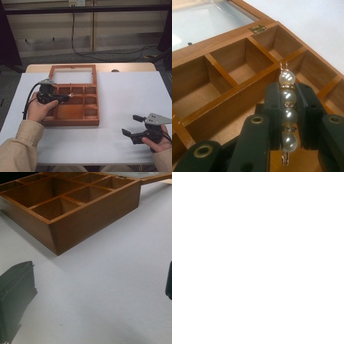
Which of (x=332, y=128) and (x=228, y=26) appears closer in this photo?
(x=332, y=128)

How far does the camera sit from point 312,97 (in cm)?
8.4

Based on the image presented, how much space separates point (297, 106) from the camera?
9.0 cm

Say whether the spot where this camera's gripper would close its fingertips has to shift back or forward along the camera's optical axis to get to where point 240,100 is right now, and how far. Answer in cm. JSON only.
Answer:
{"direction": "forward", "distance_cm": 6.9}

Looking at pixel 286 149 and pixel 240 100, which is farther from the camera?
pixel 240 100

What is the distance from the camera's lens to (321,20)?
0.369 metres

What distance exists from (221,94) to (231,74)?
39 mm

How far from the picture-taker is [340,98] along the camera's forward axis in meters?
0.222

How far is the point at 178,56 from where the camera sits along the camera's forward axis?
180 millimetres

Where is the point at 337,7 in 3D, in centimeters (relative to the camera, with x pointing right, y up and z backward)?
(22.9, 22.6, -42.5)

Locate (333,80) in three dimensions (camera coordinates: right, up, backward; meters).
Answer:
(0.101, 0.007, -0.199)

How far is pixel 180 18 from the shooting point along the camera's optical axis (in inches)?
11.06

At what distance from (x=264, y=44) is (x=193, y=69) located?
0.121 metres

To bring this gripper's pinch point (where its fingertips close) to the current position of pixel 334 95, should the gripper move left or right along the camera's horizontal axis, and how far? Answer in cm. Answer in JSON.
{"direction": "right", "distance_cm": 9.7}

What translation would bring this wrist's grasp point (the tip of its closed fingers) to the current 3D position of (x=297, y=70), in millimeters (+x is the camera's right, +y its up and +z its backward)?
(44, 33, -138)

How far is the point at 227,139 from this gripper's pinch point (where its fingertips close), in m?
0.106

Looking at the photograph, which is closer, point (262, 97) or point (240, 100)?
point (240, 100)

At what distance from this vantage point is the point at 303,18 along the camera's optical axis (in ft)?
1.174

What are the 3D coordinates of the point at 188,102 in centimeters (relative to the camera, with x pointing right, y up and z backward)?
(-8.6, -2.1, -20.3)

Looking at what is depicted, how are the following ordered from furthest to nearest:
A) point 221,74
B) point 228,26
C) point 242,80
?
point 228,26
point 242,80
point 221,74

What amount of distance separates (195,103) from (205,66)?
49mm

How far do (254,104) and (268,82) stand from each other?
0.127ft

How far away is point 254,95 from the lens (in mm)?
200

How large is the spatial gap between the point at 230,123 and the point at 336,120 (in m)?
0.148

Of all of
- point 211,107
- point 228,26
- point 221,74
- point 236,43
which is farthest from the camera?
point 228,26

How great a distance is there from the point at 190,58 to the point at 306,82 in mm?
172

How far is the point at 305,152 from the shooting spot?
7.40 inches
